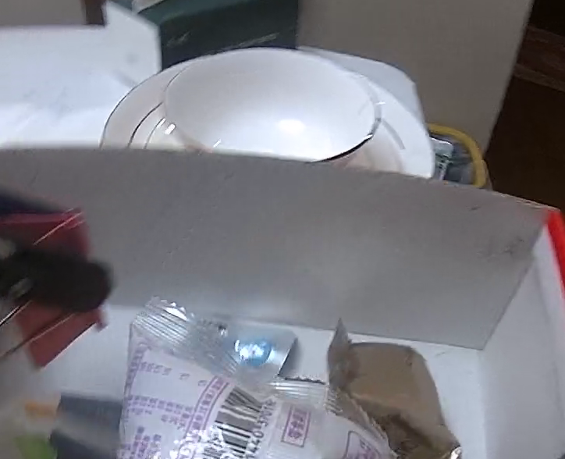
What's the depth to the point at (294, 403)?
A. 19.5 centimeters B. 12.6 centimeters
B
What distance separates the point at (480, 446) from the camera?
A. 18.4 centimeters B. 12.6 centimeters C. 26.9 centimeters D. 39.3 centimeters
C
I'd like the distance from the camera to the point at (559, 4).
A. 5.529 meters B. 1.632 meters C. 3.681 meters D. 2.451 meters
D
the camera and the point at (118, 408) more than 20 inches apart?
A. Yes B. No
B
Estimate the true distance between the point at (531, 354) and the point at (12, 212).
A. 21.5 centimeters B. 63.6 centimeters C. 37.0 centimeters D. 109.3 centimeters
A
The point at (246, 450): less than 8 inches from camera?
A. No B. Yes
B
